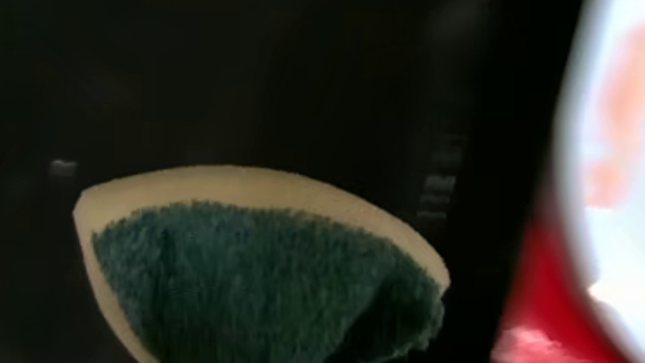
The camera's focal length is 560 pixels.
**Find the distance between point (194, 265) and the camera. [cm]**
8

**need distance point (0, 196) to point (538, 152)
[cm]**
14

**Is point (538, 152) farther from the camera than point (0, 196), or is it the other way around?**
point (538, 152)

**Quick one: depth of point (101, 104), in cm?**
15

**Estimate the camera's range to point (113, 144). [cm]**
15

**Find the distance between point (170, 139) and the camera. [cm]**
15

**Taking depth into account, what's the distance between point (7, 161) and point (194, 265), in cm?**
8

